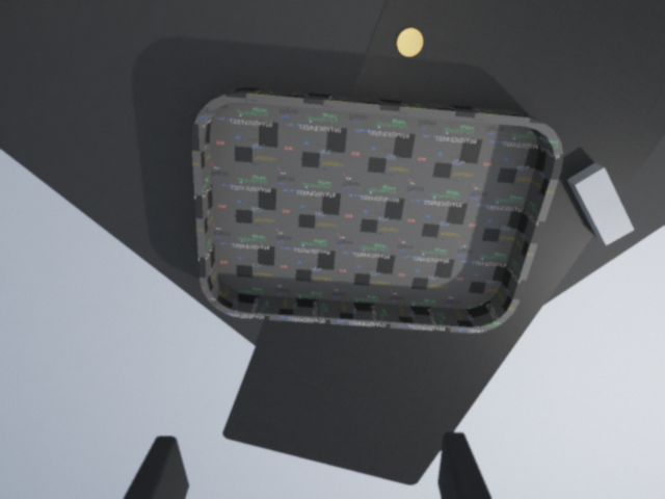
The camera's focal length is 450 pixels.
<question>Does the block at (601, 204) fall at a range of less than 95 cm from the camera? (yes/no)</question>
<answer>yes</answer>
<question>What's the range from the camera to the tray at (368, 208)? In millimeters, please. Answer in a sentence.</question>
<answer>Seen from the camera, the tray at (368, 208) lies at a depth of 435 mm.</answer>
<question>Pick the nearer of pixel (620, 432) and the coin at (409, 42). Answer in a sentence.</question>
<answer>Between pixel (620, 432) and the coin at (409, 42), the one that comes first in depth is the coin at (409, 42).</answer>
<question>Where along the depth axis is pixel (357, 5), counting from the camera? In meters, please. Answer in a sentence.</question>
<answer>From where the picture was taken, pixel (357, 5) is about 0.360 m away.</answer>
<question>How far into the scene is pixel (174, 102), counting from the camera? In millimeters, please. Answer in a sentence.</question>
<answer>The depth of pixel (174, 102) is 394 mm.</answer>
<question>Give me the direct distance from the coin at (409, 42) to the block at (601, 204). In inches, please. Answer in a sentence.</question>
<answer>The real-world distance between the coin at (409, 42) and the block at (601, 204) is approximately 9.3 in.</answer>
